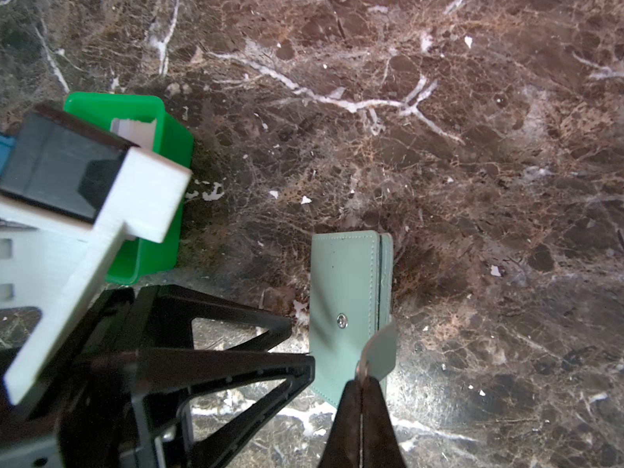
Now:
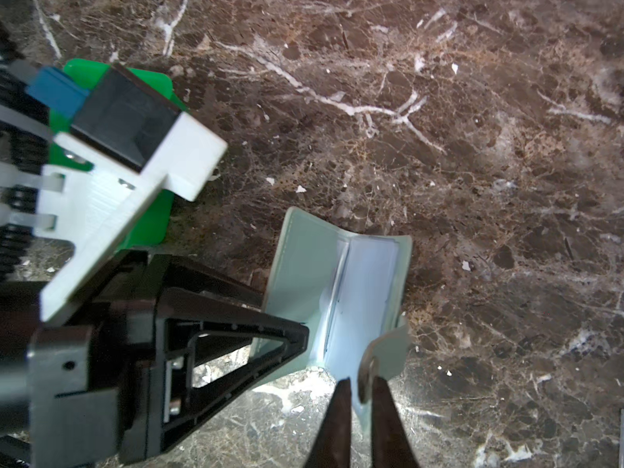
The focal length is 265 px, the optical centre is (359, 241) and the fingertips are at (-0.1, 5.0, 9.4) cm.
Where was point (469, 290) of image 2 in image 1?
[500, 298]
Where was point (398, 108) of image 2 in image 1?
[405, 98]
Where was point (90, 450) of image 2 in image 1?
out of view
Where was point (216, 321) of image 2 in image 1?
[206, 380]
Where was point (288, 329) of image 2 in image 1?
[291, 365]
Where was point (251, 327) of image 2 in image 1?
[249, 374]
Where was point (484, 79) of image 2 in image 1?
[505, 49]
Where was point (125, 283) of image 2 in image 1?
[108, 332]
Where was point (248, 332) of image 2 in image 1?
[246, 380]
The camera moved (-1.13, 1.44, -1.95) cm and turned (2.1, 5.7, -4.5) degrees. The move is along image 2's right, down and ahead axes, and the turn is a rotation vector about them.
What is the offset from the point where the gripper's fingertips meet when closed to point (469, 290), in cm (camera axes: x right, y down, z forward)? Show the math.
Match in image 1: (500, 298)
Lens distortion: small
Corrected for the turn = (500, 298) rotated by (-2.1, -5.7, 4.5) degrees = (464, 315)
Disparity in y = 315 − 290 = 25 px
Pixels from centre = 315 − 241 = 74 px
Depth = (focal length × move down − pixels from centre × move ahead) / disparity = (265 × 1.44 − 74 × (-1.95)) / 25 = (381.6 − (-144.3)) / 25 = 525.9 / 25 = 21.0 cm
Right of the camera ≈ 8.8 cm
Down from the camera ≈ 3.6 cm
Offset = (right, down, depth) − fingertips = (8.8, 3.6, 21.0) − (-0.1, 5.0, 9.4) = (8.9, -1.4, 11.6) cm
Would the fingertips close on that exact spot? no
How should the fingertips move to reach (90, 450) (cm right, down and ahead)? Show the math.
Match in image 1: out of view, so can't triangulate
Depth ≈ 8.9 cm
Right of the camera ≈ -9.1 cm
Down from the camera ≈ 6.6 cm
Offset = (right, down, depth) − fingertips = (-9.1, 6.6, 8.9) − (-0.1, 5.0, 9.4) = (-9.0, 1.6, -0.5) cm
Would the fingertips close on that exact spot? no
